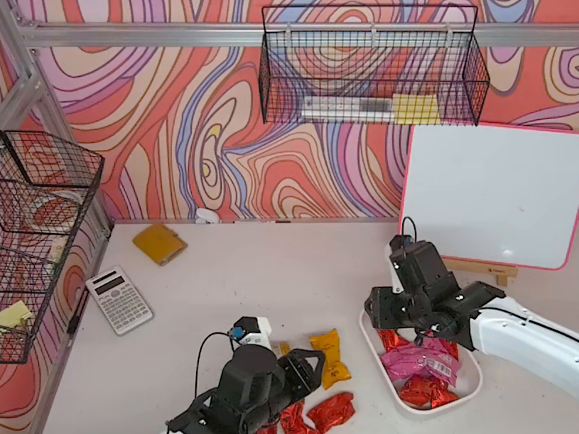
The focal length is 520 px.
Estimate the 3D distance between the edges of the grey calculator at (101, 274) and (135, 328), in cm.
15.6
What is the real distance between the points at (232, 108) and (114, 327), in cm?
49.5
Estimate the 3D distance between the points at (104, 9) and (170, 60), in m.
0.132
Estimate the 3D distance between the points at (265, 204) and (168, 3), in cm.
47.2
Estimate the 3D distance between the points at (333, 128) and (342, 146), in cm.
4.4
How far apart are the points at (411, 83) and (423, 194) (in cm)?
21.7
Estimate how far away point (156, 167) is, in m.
1.148
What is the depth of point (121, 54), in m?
0.956
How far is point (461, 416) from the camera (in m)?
0.921
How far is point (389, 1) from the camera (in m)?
0.896
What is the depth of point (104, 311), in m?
1.048
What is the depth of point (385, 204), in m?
1.241
